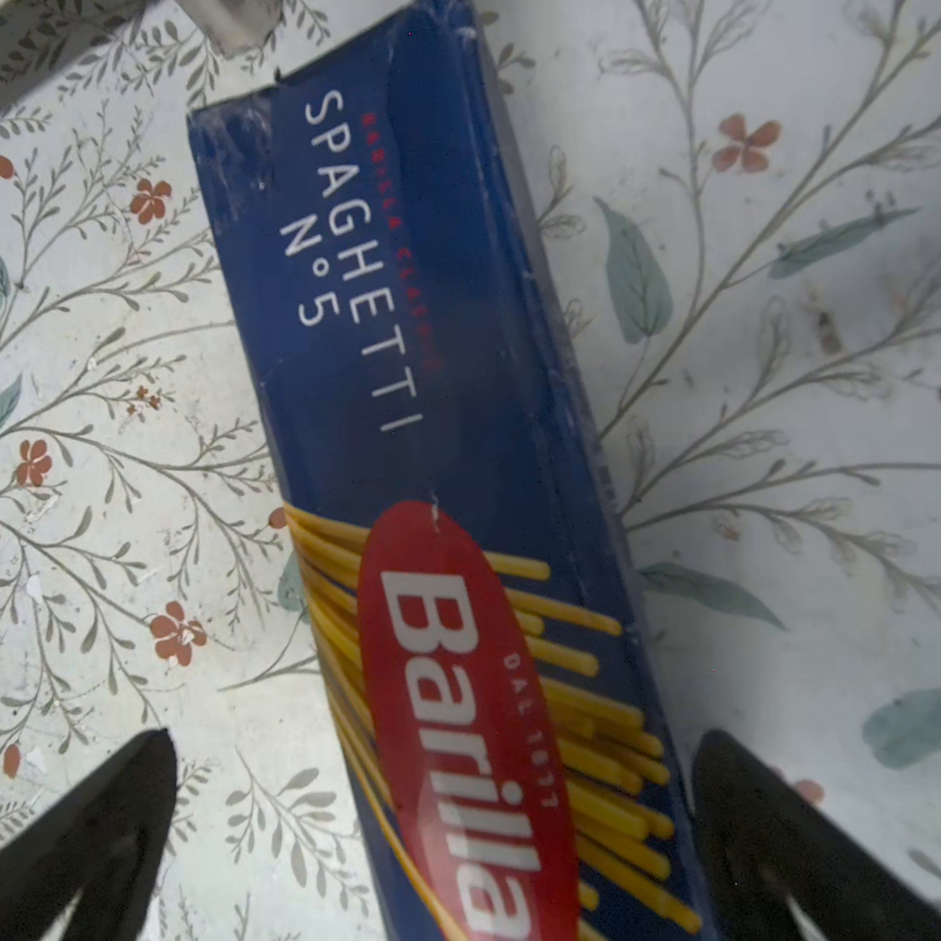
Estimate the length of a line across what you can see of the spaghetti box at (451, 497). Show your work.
True size ≈ 6.3 cm
Endpoints: (292, 539), (598, 459)
Apparent size = √((598 - 292)² + (539 - 459)²) = 316 px
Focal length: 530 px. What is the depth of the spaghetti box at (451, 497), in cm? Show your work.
Distance from the camera = focal length × true size / apparent size = 530 × 6.3 / 316 = 10.6 cm
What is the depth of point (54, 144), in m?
0.18
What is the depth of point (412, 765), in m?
0.10
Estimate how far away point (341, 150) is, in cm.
10.6
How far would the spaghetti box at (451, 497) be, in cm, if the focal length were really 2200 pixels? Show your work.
Distance from the camera = focal length × true size / apparent size = 2200 × 6.3 / 316 = 43.9 cm
